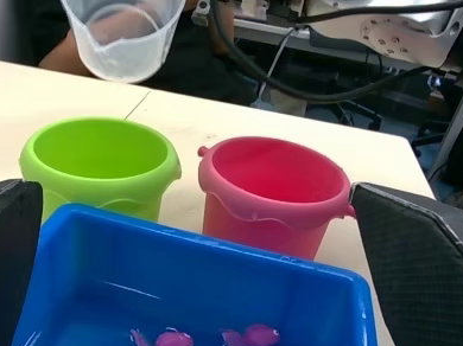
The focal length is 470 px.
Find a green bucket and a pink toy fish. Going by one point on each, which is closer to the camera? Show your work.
Green bucket: pixel (128, 152), depth: about 40.1 cm
Pink toy fish: pixel (258, 337), depth: about 28.9 cm
Comparison: 28.9 < 40.1
Closer to the camera: pink toy fish
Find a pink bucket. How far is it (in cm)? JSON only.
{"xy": [260, 203], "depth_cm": 31.6}
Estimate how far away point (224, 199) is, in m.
0.329
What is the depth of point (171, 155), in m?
0.354
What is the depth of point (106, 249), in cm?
30.2
